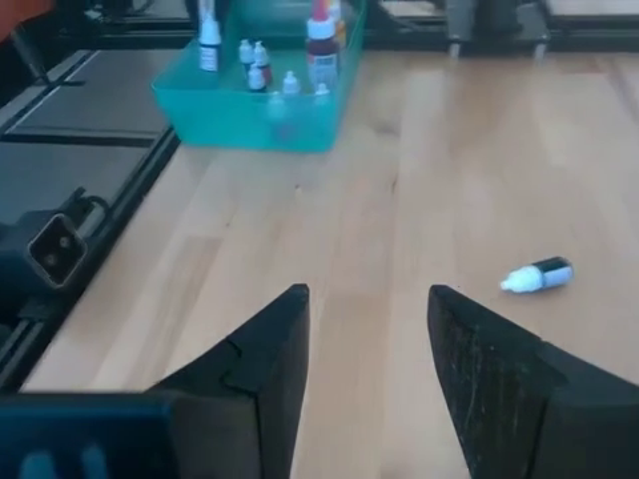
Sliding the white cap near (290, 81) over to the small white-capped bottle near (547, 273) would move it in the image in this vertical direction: down.
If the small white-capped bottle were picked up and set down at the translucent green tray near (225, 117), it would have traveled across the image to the left.
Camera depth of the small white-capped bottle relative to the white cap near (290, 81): closer.
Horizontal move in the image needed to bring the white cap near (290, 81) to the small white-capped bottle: right.
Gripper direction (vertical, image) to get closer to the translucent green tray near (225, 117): up.
